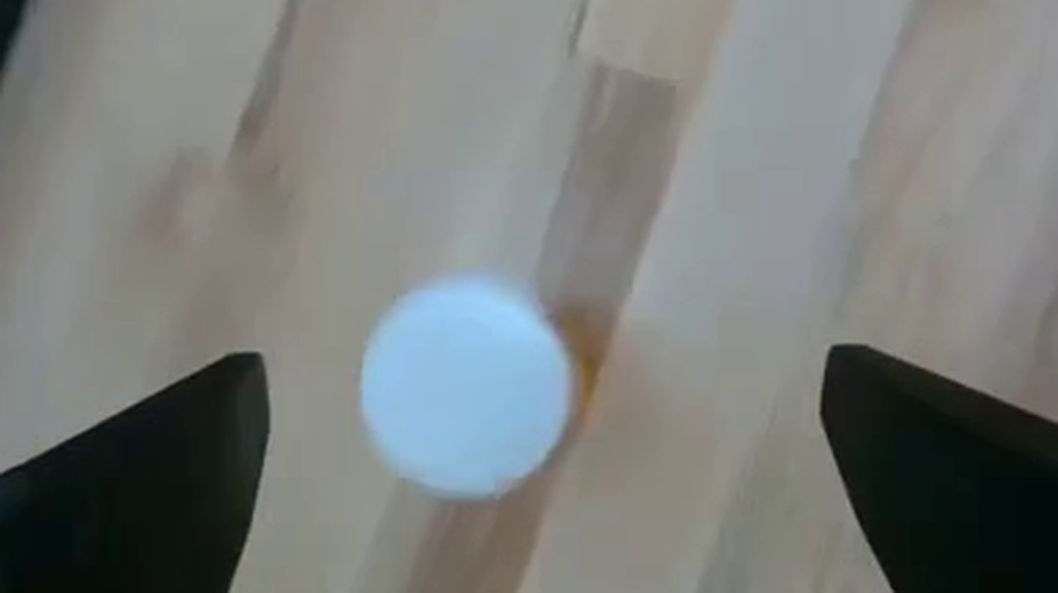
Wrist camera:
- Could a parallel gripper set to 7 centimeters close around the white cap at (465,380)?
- yep
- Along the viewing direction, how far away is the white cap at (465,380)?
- The white cap at (465,380) sits about 0.185 meters away.
